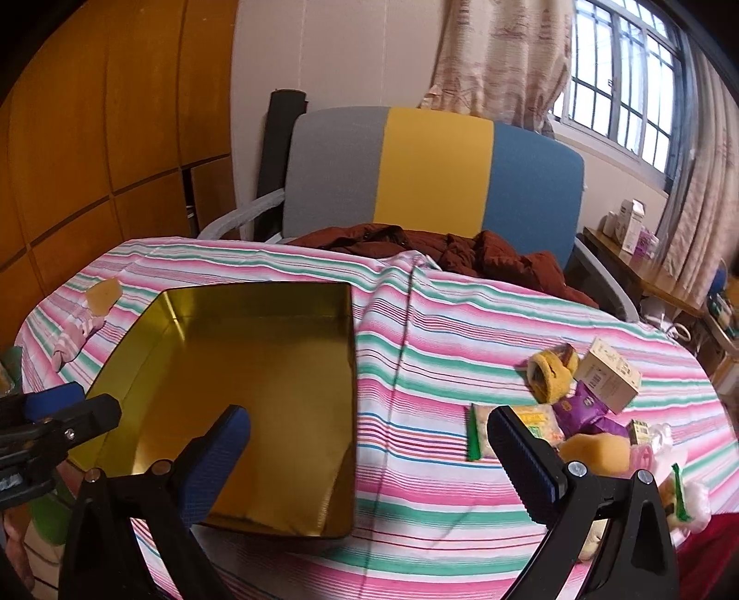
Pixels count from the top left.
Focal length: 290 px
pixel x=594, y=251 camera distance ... 92.9 cm.
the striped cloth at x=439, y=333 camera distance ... 34.3 cm.
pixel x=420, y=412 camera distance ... 25.2 cm.
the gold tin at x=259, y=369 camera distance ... 28.3 cm.
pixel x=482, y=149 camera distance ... 74.6 cm.
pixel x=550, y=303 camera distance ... 41.4 cm.
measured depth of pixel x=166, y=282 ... 42.4 cm.
